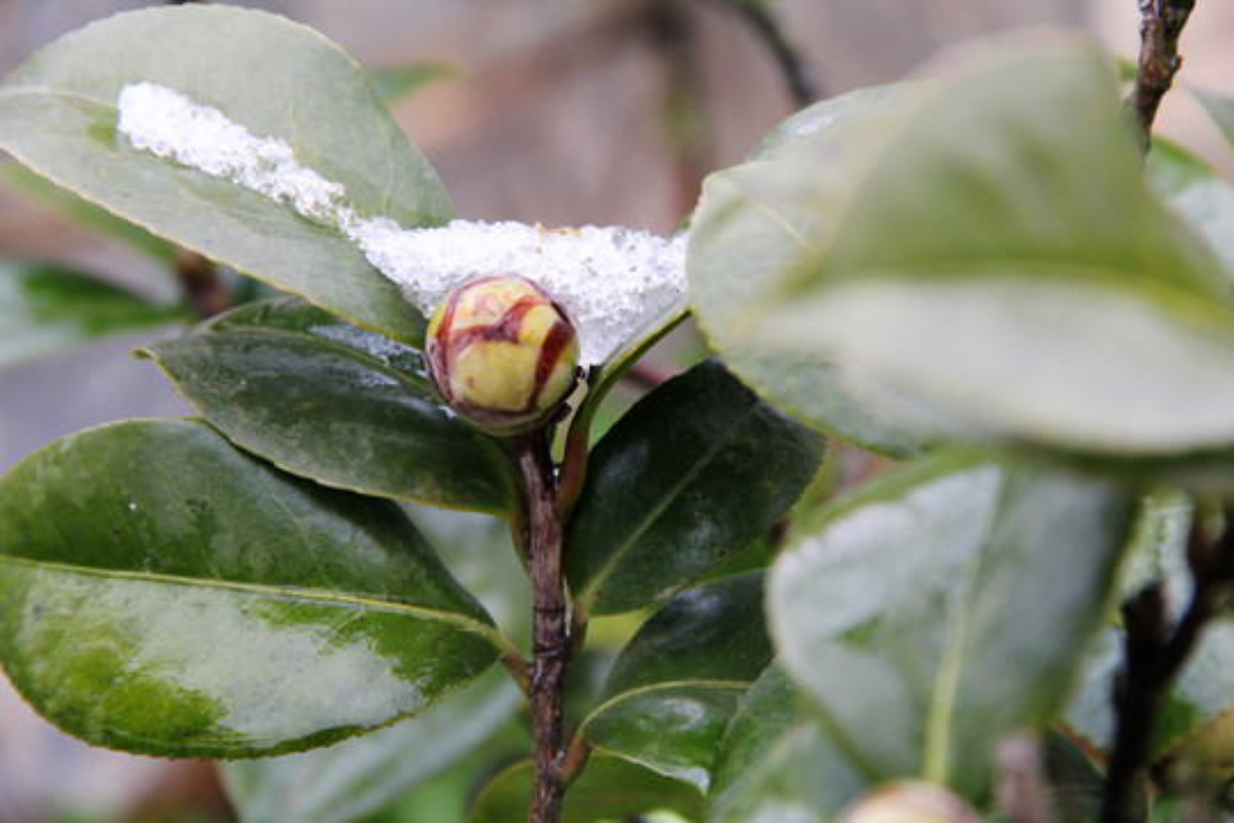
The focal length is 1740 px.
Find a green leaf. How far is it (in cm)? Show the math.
Position in the image: (334, 408)
Endpoints: (156, 344), (513, 490)
Apparent span = sqrt((513 - 156)^2 + (490 - 344)^2) = 386 px
True span ≈ 4.5 cm
Distance from the camera = focal length * true span / apparent span = 1740 * 4.5 / 386 = 20.3 cm
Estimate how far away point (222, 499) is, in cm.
19.9
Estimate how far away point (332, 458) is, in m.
0.197
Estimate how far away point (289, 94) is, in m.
0.205
